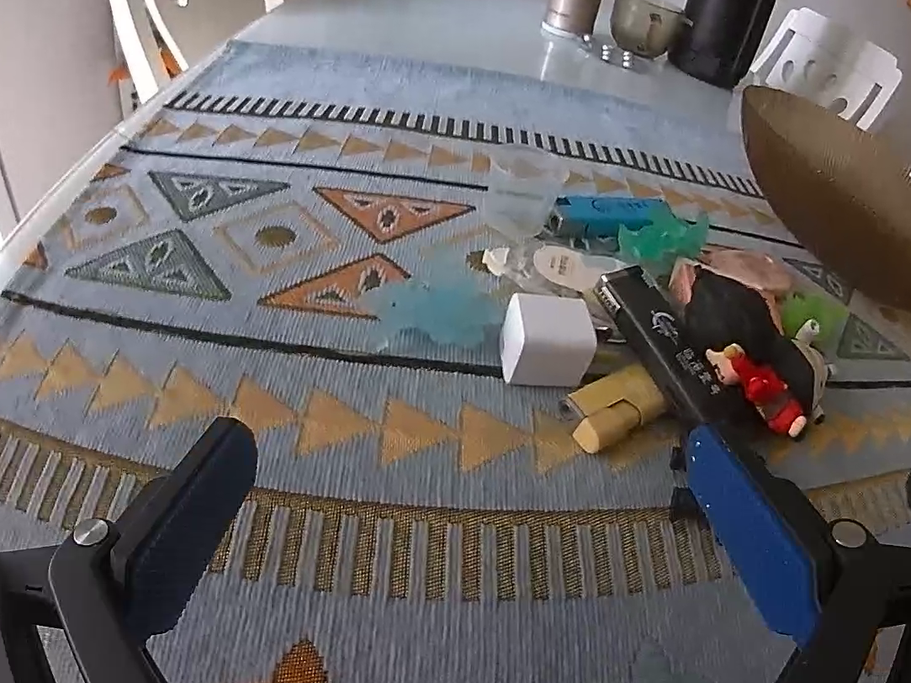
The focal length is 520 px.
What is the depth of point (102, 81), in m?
0.852
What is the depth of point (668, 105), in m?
0.486
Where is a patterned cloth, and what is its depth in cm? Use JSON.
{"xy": [442, 601], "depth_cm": 12.4}
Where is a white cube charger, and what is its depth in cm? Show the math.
Location: (549, 340)
Edge pixels: (544, 385), (552, 295)
Size in pixels = sqrt((552 - 544)**2 + (385 - 295)**2) = 90 px
Real size ~ 3.3 cm
Distance from the camera = focal length * real size / size in pixels = 520 * 3.3 / 90 = 19.1 cm
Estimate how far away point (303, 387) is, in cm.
17.1
